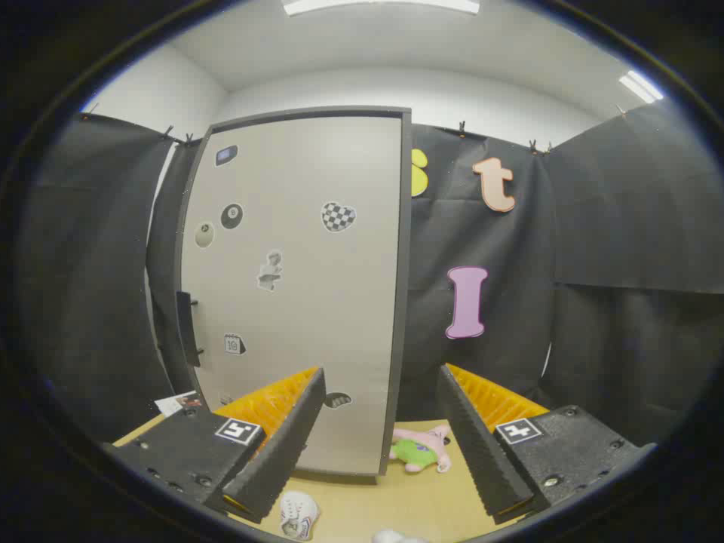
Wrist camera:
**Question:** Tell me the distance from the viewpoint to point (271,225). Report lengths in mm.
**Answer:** 395 mm

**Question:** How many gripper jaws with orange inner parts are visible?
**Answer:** Two jaws

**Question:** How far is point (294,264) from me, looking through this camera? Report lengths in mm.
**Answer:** 391 mm

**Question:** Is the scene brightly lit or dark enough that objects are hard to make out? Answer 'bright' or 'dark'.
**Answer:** Bright

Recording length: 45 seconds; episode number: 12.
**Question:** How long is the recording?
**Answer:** The recording is 45 seconds long.

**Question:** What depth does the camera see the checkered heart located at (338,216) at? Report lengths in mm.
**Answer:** 391 mm

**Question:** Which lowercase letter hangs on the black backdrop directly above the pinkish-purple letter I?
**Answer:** t

